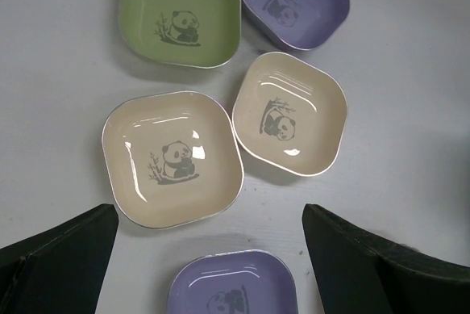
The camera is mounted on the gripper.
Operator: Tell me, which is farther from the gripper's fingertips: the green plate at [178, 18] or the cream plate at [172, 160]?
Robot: green plate
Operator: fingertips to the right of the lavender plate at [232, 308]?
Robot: No
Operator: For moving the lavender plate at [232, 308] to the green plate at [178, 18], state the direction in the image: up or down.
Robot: up
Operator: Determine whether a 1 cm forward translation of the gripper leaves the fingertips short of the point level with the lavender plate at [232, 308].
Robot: Yes
